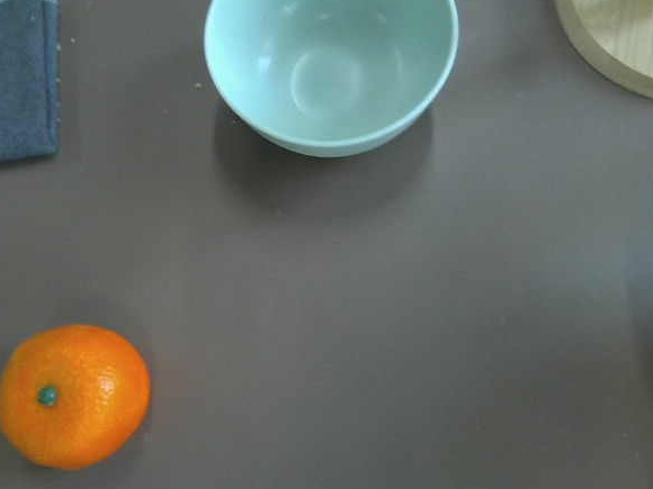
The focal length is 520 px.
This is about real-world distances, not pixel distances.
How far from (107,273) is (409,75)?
8.54 inches

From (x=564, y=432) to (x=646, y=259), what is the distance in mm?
108

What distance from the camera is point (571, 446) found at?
0.28 m

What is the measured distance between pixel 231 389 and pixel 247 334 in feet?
0.10

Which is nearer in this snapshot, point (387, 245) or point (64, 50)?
point (387, 245)

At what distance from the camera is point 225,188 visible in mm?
322

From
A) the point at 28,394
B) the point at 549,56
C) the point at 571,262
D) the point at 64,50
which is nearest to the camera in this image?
the point at 28,394

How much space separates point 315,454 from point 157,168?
0.20m

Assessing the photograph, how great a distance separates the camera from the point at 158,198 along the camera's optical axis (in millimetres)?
323

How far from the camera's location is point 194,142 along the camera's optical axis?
1.084 ft

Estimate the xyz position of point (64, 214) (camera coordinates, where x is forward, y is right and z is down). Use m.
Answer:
(0.325, -0.165, -0.019)

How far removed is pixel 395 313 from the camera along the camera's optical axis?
0.30 m

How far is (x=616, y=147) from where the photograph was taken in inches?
12.27

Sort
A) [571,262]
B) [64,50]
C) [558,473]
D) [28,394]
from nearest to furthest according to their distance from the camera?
[28,394] < [558,473] < [571,262] < [64,50]

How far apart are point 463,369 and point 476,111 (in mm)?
155

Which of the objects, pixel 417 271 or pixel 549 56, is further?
pixel 549 56

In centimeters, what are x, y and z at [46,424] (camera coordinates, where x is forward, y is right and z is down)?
(24.0, -13.1, 8.5)

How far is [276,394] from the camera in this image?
292 millimetres

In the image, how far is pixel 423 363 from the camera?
29.1cm

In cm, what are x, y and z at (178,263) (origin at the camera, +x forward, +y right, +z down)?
(31.3, -9.0, 1.2)

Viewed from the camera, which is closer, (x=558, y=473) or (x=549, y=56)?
(x=558, y=473)

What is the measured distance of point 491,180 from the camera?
0.31 meters

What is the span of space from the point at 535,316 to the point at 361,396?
0.350 feet
